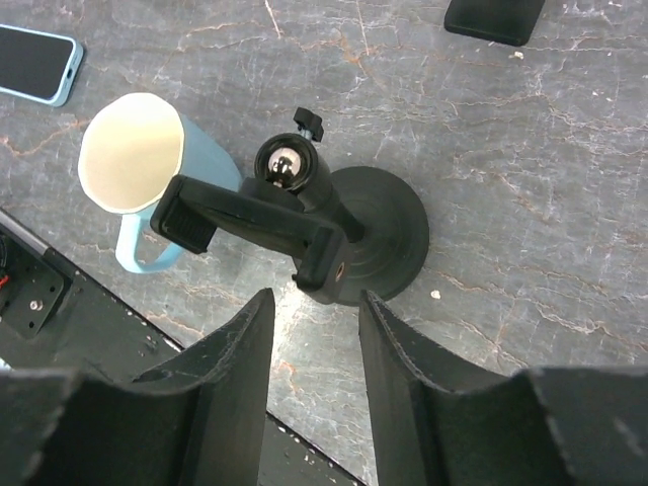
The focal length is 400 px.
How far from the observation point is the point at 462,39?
12.93 inches

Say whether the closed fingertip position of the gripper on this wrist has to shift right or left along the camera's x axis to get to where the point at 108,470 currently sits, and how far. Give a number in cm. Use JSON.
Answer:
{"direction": "left", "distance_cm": 1.9}

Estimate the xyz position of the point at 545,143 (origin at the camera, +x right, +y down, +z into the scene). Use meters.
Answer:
(0.170, -0.077, 0.300)

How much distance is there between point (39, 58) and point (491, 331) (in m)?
0.53

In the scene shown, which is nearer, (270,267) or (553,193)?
(553,193)

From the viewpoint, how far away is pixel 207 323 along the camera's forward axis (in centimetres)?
34.6

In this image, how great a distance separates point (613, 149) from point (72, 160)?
49.4 cm

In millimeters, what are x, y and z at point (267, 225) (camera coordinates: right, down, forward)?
(-19, -6, 136)

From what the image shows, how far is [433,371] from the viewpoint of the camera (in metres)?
0.08

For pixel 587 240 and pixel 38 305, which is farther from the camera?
pixel 38 305

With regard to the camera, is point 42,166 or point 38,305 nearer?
point 38,305

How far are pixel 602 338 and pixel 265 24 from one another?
388 millimetres

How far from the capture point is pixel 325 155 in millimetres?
343

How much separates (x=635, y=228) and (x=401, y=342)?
275mm

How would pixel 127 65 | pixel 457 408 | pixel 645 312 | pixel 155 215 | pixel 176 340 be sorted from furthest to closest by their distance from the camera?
pixel 127 65 > pixel 176 340 > pixel 645 312 > pixel 155 215 > pixel 457 408

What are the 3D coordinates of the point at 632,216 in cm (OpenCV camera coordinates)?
(22.0, -2.0, 27.8)

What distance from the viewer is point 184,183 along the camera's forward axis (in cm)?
14.9

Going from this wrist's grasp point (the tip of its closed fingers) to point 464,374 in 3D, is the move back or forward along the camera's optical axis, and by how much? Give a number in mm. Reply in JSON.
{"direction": "back", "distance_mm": 76}

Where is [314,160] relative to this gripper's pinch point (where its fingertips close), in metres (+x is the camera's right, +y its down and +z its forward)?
(-0.001, -0.053, 0.006)

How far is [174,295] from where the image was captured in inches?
14.12

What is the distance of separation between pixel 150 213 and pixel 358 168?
16.3 cm

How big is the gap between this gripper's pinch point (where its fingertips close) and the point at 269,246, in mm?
29

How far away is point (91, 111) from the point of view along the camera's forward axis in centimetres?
41.8

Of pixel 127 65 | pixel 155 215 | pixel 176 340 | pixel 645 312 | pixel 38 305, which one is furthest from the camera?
pixel 127 65

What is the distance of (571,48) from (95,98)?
45.1 centimetres

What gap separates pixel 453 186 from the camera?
1.024ft

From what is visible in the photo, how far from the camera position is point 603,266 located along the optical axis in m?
0.28
